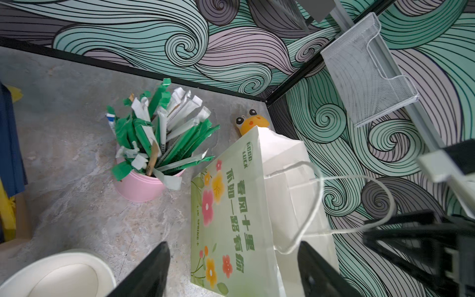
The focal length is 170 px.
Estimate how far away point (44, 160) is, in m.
0.287
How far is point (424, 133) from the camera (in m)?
0.456
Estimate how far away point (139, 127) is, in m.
0.216
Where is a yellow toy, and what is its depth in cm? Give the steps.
Location: (245, 124)
Edge pixels: (236, 125), (263, 117)
Apparent size = sqrt((263 - 236)**2 + (125 - 117)**2) = 28 px
Actual size ~ 9.8 cm
Distance from the camera = focal length * actual size / apparent size = 170 * 9.8 / 28 = 59.5 cm
